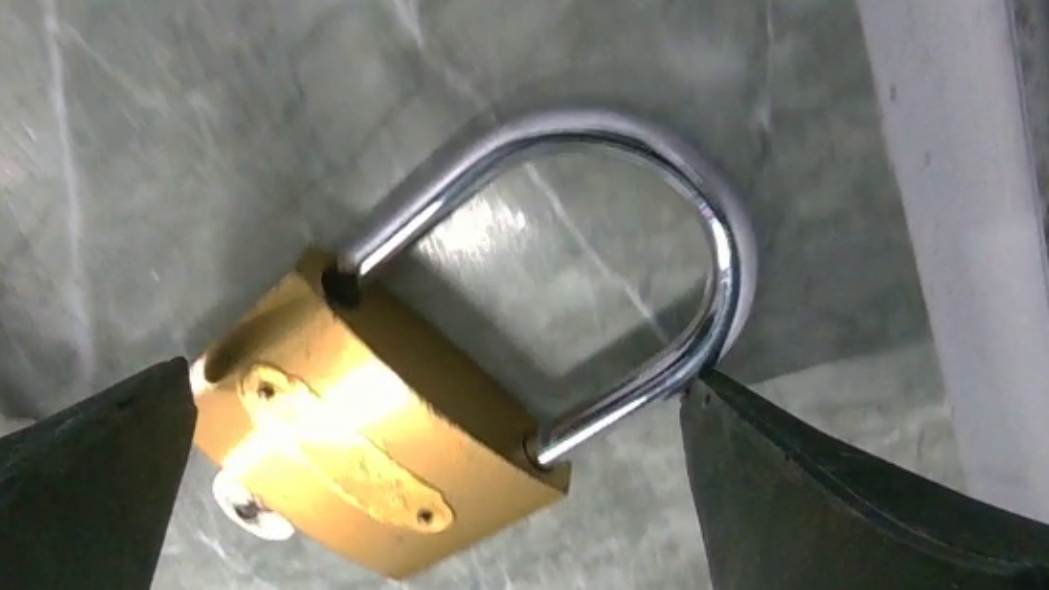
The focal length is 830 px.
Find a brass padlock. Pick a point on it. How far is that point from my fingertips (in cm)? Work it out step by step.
Where the fingertips would meet: at (432, 380), depth ≈ 14.9 cm
Brass padlock: at (368, 437), depth ≈ 14.8 cm
Forward = object depth - fingertip depth = 14.8 - 14.9 = -0.1 cm
Right of the fingertips ≈ -1.1 cm
Down from the fingertips ≈ 1.0 cm
Distance = √(forward² + right² + down²) = √((-0.1)² + (-1.1)² + 1.0²) = 1.5 cm
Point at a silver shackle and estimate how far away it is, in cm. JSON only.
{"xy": [464, 165], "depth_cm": 13.5}
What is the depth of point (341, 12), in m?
0.125
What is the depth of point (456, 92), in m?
0.128
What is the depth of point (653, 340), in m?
0.148
